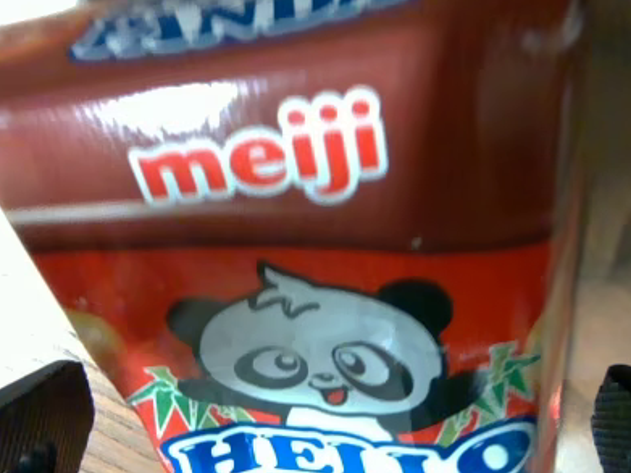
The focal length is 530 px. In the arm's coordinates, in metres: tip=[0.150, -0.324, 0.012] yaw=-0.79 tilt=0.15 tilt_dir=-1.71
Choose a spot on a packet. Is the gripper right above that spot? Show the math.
Packet: at (263, 134)
Where the gripper would land: (332, 391)
Gap right in the image ≈ -0.008 m
Gap up in the image ≈ 0.059 m
Image right, in the arm's axes = (cos(yaw), sin(yaw)) = (cos(-0.79), sin(-0.79)) = (0.704, -0.710)
Image up, in the arm's axes = (-sin(yaw), cos(yaw)) = (0.710, 0.704)
Move = gap right × image right + gap up × image up = -0.008 × (0.704, -0.710) + 0.059 × (0.710, 0.704) = (0.036, 0.047) m
Goal = tip + move = (0.150, -0.324) + (0.036, 0.047) = (0.186, -0.277) m
Length of the move = √(0.036² + 0.047²) = 0.059 m
Lined up (within 0.02 m)? 0.059 ≥ 0.02, so no
